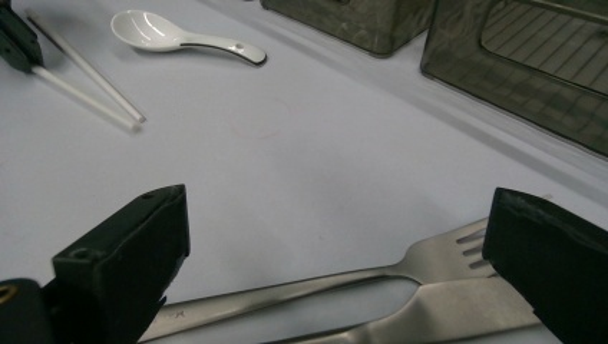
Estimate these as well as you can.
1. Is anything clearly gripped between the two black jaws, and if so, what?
Nothing clearly gripped
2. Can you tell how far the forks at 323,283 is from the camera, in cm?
13.2
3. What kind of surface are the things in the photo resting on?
They are on a plain, pale, smooth surface.
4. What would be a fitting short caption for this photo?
Utensils and bins near a gripper
